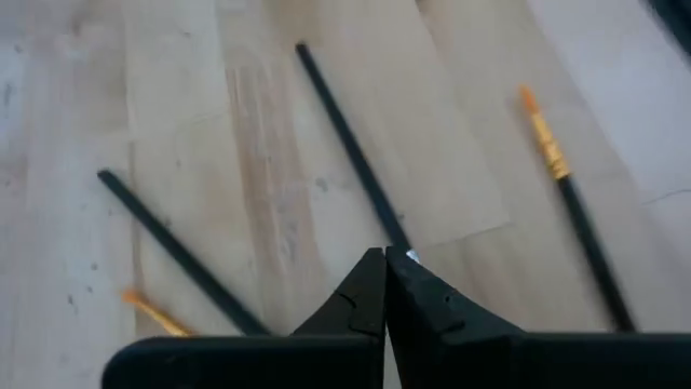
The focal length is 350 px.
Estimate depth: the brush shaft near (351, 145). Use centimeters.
14.0 centimeters

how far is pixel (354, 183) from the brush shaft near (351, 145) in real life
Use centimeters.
1.6 centimeters

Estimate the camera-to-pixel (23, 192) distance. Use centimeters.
15.0 centimeters

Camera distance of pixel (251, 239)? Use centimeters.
13.2 centimeters

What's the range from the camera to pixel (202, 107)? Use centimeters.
15.4 centimeters

